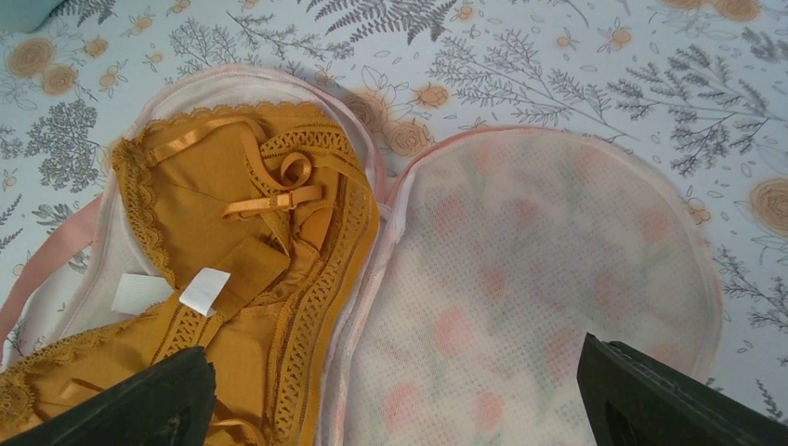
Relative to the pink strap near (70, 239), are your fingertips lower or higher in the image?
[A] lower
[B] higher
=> [A] lower
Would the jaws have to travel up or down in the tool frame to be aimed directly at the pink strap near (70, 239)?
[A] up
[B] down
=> [B] down
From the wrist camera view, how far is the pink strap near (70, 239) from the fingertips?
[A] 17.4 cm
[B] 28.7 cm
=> [B] 28.7 cm
